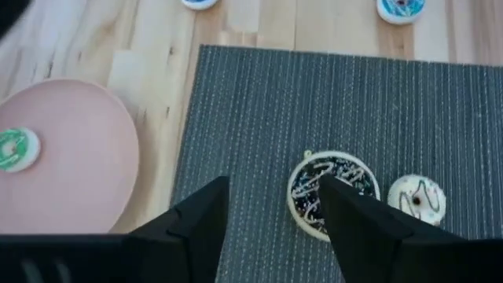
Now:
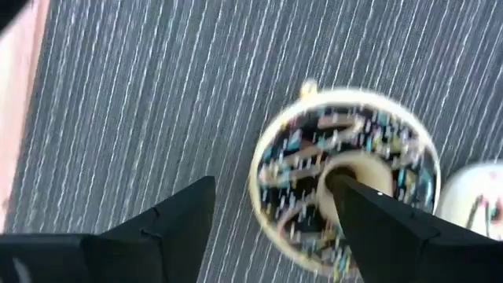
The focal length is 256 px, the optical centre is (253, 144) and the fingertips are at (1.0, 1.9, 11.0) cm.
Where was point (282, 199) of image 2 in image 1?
[304, 203]
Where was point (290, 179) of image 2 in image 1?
[306, 193]
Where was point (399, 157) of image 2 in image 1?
[353, 177]
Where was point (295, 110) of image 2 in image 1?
[303, 163]
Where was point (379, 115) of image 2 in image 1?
[339, 160]
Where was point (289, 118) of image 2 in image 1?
[301, 167]
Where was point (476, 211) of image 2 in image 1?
[402, 200]
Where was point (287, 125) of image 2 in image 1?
[300, 170]
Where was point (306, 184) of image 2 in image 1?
[314, 194]
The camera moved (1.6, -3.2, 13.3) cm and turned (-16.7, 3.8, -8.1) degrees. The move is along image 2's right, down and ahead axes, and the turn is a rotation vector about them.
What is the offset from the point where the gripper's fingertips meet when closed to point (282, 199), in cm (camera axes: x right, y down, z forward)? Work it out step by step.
Same point in image 1: (304, 203)
Lens distortion: small
With the camera's turn undone = (304, 203) rotated by (16.7, -3.8, 8.1) degrees = (282, 133)
Parallax in y = 133 - 199 = -66 px
Pixels from centre = 133 - 144 = -11 px
Depth = (focal length * move down - pixels from centre * move ahead) / parallax = (256 * (-3.2) - (-11) * 13.3) / (-66) = (-819.2 - (-146.3)) / (-66) = -672.9 / (-66) = 10.2 cm
Right of the camera = (x - centre x) * depth / focal length = (282 - 253) * 10.2 / 256 = 1.2 cm
Down from the camera = (y - centre y) * depth / focal length = (199 - 144) * 10.2 / 256 = 2.2 cm
Offset = (right, down, depth) - fingertips = (1.2, 2.2, 10.2) - (1.0, 1.9, 11.0) = (0.2, 0.3, -0.8) cm
Would closing now pinch that exact spot? yes
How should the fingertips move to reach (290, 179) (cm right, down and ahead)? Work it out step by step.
Same point in image 1: (306, 193)
Lens distortion: small
With the camera's turn undone = (306, 193) rotated by (16.7, -3.8, 8.1) degrees = (286, 123)
Parallax in y = 123 - 179 = -56 px
Pixels from centre = 123 - 144 = -21 px
Depth = (focal length * move down - pixels from centre * move ahead) / parallax = (256 * (-3.2) - (-21) * 13.3) / (-56) = (-819.2 - (-279.3)) / (-56) = -539.9 / (-56) = 9.6 cm
Right of the camera = (x - centre x) * depth / focal length = (290 - 253) * 9.6 / 256 = 1.4 cm
Down from the camera = (y - centre y) * depth / focal length = (179 - 144) * 9.6 / 256 = 1.3 cm
Offset = (right, down, depth) - fingertips = (1.4, 1.3, 9.6) - (1.0, 1.9, 11.0) = (0.4, -0.6, -1.4) cm
Would closing now pinch that exact spot? yes
